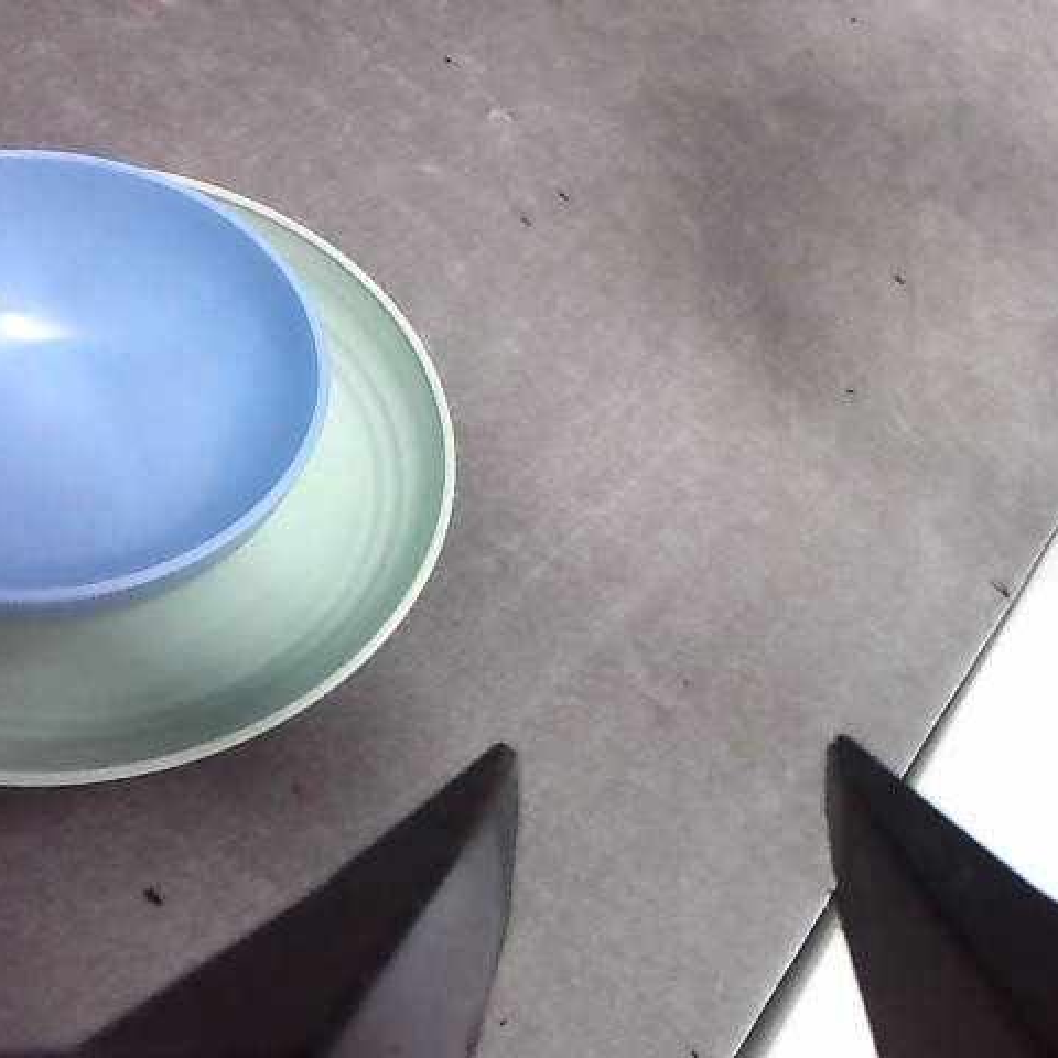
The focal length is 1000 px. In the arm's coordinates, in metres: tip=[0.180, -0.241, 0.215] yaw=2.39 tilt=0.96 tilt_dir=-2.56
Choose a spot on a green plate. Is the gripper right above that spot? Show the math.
Green plate: pixel (162, 682)
Where the gripper would land: (465, 992)
Offset right in the image ≈ -0.088 m
Offset up in the image ≈ 0.061 m
Image right, in the arm's axes = (cos(yaw), sin(yaw)) = (cos(2.39), sin(2.39)) = (-0.731, 0.683)
Image up, in the arm's axes = (-sin(yaw), cos(yaw)) = (-0.683, -0.731)
Move = offset right * image right + offset up * image up = -0.088 * (-0.731, 0.683) + 0.061 * (-0.683, -0.731) = (0.023, -0.105) m
Target = tip + move = (0.180, -0.241) + (0.023, -0.105) = (0.203, -0.346) m
Length of the move = sqrt(0.023^2 + (-0.105)^2) = 0.107 m
Lined up (within 0.02 m)? 0.107 >= 0.02, so no
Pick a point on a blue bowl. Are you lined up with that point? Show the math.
Blue bowl: pixel (142, 347)
Where the gripper would land: (465, 992)
Offset right in the image ≈ -0.114 m
Offset up in the image ≈ 0.151 m
Image right, in the arm's axes = (cos(yaw), sin(yaw)) = (cos(2.39), sin(2.39)) = (-0.731, 0.683)
Image up, in the arm's axes = (-sin(yaw), cos(yaw)) = (-0.683, -0.731)
Move = offset right * image right + offset up * image up = -0.114 * (-0.731, 0.683) + 0.151 * (-0.683, -0.731) = (-0.020, -0.188) m
Target = tip + move = (0.180, -0.241) + (-0.020, -0.188) = (0.160, -0.429) m
Length of the move = sqrt((-0.020)^2 + (-0.188)^2) = 0.189 m
Lined up (within 0.02 m)? 0.189 >= 0.02, so no
